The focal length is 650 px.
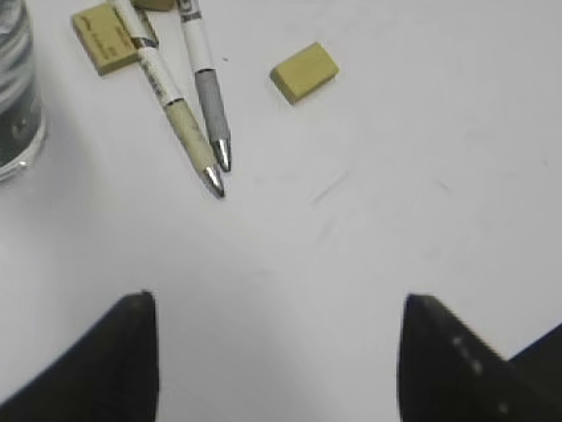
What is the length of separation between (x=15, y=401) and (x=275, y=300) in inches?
9.40

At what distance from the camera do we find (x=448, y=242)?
1.162 feet

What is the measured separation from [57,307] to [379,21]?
0.236 metres

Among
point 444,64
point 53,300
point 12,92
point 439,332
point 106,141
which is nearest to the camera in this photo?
point 439,332

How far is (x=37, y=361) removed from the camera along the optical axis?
0.930 feet

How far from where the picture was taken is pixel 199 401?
29.8cm

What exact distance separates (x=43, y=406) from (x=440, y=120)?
0.324m

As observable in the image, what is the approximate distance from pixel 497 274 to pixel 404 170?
0.074 meters

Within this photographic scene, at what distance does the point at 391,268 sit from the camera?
1.118ft

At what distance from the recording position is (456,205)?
0.361 meters

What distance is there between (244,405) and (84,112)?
159mm

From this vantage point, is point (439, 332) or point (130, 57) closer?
point (439, 332)

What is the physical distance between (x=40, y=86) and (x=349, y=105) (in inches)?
6.37

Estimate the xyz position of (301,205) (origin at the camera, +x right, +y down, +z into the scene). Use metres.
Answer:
(0.011, -0.003, 0.335)

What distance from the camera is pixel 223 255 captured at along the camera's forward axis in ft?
1.041

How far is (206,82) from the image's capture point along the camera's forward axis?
0.331m

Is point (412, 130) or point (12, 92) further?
point (412, 130)

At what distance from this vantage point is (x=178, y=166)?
0.322 metres

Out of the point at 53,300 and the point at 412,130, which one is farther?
the point at 412,130

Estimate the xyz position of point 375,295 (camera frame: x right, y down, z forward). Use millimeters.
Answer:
(48, 42, 335)

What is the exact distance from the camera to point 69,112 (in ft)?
1.030

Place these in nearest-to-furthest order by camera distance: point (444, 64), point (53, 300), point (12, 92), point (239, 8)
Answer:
1. point (12, 92)
2. point (53, 300)
3. point (239, 8)
4. point (444, 64)

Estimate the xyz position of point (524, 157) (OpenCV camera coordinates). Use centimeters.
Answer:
(14.1, -3.1, 38.2)
